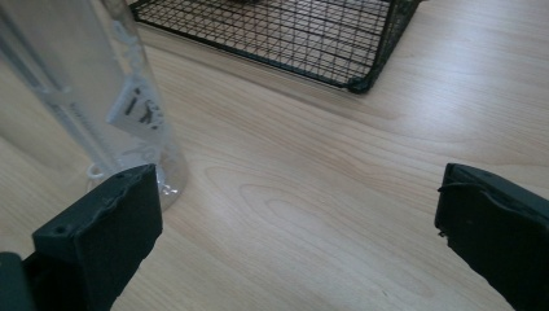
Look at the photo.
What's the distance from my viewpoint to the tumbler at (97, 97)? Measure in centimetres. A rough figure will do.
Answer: 12 centimetres
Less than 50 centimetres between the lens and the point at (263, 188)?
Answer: yes
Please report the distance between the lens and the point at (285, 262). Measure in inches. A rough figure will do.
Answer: 6 inches
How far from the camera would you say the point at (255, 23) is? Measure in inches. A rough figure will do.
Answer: 13 inches
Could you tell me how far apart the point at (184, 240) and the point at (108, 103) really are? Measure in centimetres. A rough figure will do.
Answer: 9 centimetres
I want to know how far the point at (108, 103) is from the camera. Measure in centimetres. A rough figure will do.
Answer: 13 centimetres
